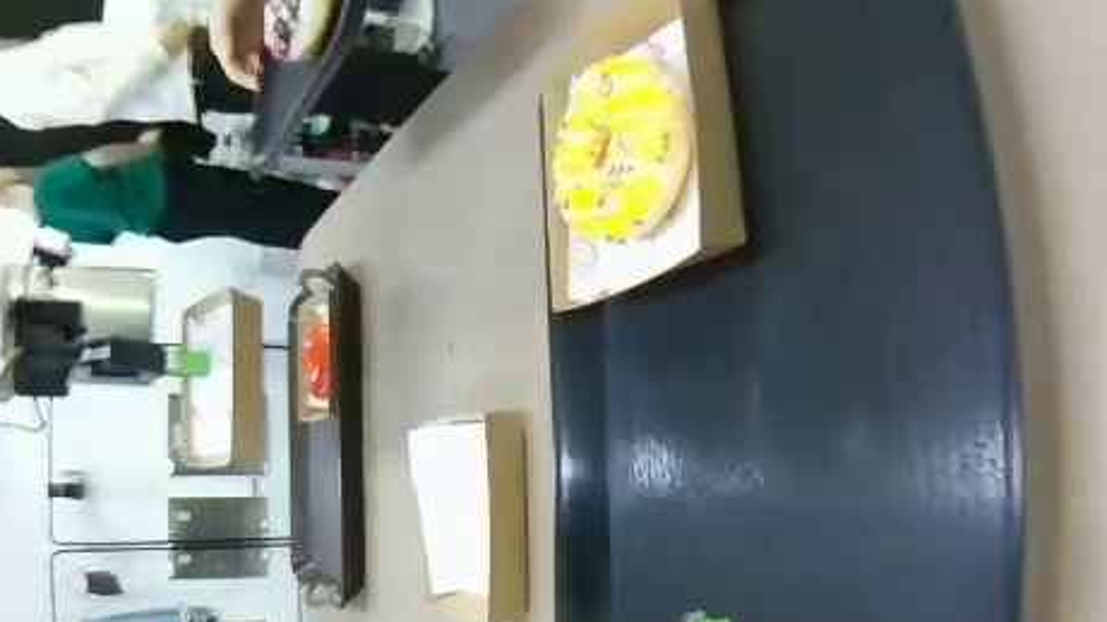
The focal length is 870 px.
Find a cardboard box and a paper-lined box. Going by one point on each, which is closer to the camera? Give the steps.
Cardboard box: at (222, 323), depth ≈ 71.7 cm
Paper-lined box: at (462, 459), depth ≈ 61.9 cm
Depths: 61.9 < 71.7
Closer to the camera: paper-lined box
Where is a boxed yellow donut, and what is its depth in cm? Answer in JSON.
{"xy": [644, 202], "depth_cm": 37.9}
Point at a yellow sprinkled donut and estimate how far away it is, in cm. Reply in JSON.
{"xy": [623, 135], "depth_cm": 38.8}
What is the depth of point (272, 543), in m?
4.222
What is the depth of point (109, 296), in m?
3.977
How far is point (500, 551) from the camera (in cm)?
55.8
